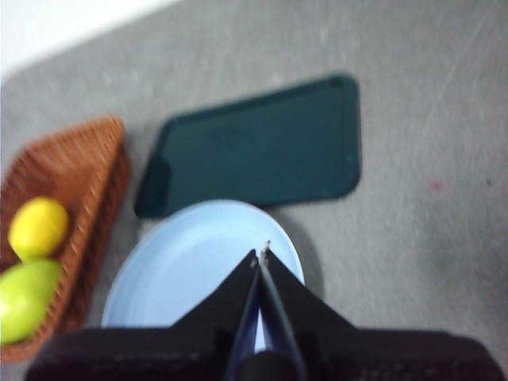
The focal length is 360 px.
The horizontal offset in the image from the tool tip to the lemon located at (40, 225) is 10 inches left.
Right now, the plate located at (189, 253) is 10 inches from the gripper tips.
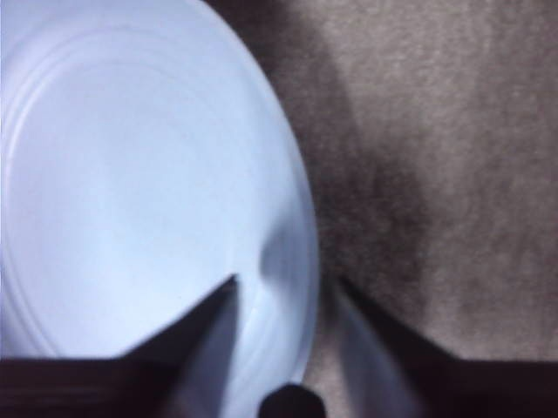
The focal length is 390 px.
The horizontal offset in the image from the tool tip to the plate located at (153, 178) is 2 inches left.
